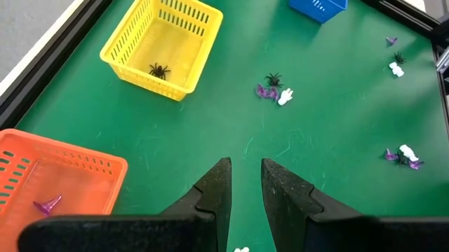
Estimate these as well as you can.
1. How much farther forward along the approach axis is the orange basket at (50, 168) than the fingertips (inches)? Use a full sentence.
The forward offset of the orange basket at (50, 168) from the gripper's fingertips along the approach axis is 4.8 inches.
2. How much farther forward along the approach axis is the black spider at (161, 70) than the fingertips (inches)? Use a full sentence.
The forward offset of the black spider at (161, 70) from the gripper's fingertips along the approach axis is 9.6 inches.
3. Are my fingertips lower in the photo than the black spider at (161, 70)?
Yes.
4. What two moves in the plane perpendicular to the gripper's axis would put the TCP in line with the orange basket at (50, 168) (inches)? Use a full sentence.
In the end effector's frame, pointing the fingers straight at the orange basket at (50, 168) calls for a shift of 8.0 inches to the left and 2.8 inches down.
